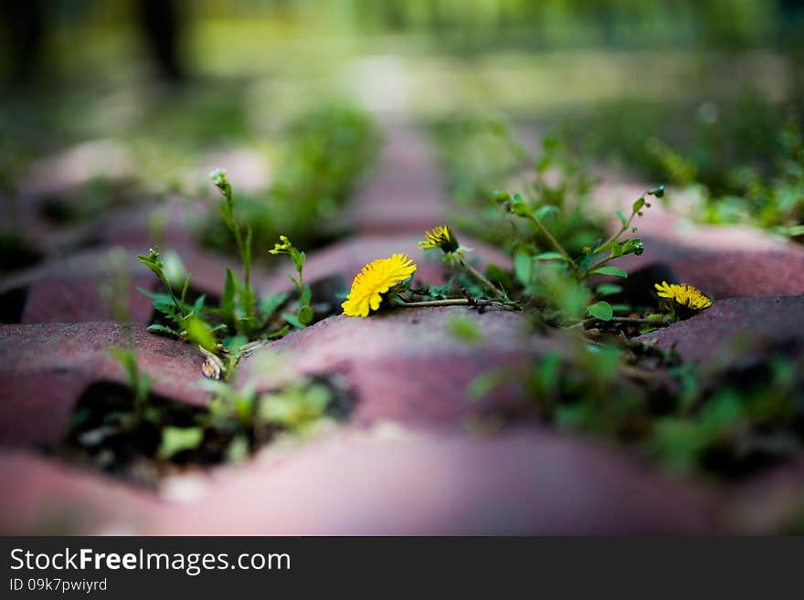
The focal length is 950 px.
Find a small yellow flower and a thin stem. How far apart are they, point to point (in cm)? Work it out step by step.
Small yellow flower: at (376, 283), depth ≈ 39.9 cm
Thin stem: at (456, 303), depth ≈ 41.6 cm
Offset in the image plane ≈ 3.6 cm
Depth offset = 41.6 - 39.9 = 1.7 cm
Straight-line distance = sqrt(offset in the image plane^2 + depth offset^2) = sqrt(3.6^2 + 1.7^2) = 4.0 cm
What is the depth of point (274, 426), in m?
0.36
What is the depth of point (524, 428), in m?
0.33
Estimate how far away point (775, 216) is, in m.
0.53
